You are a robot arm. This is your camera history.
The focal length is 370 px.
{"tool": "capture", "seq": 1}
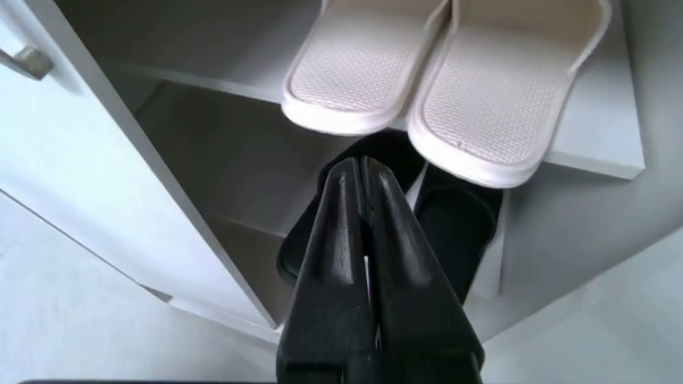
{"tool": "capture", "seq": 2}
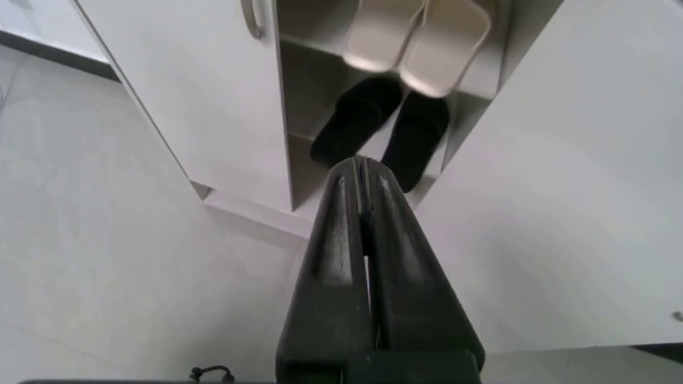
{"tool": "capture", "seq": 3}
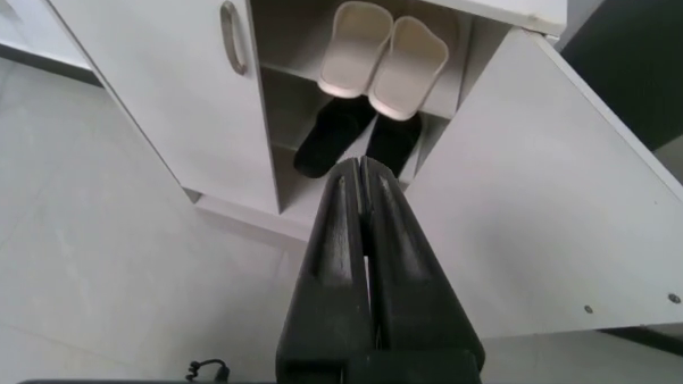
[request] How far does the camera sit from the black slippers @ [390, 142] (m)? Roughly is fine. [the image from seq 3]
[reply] 0.73
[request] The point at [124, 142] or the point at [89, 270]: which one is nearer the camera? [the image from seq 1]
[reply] point at [124, 142]
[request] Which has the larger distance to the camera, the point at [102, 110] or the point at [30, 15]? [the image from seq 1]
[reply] point at [102, 110]
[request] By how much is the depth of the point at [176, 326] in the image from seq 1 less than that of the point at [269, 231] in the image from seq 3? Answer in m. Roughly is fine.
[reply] 0.31
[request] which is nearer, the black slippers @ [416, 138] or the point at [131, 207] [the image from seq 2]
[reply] black slippers @ [416, 138]
